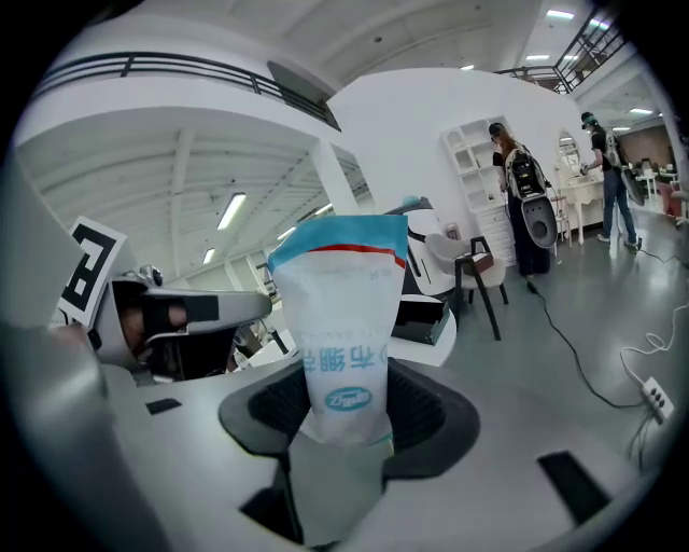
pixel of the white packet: (342,314)
